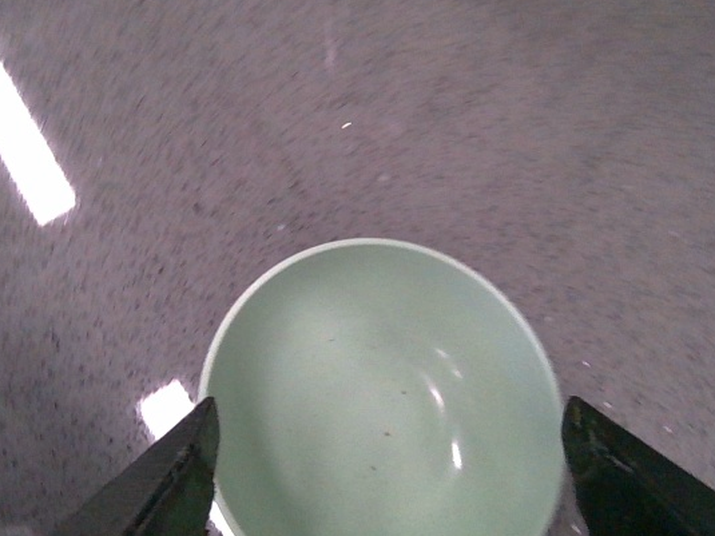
**For this image, is point (604, 302) less than 20 cm away from the camera?**
Nope.

**If you stretched a string from point (683, 75) straight to the green bowl at (384, 419), how long would it be?**
28.9 cm.

**Along the viewing direction, how far away is the green bowl at (384, 419)?**
23.5 cm.

**Check: point (571, 70) nearer than 20 cm to camera?**
Nope.

**Guess how far point (532, 62) is from the lens.**
34.0 cm.

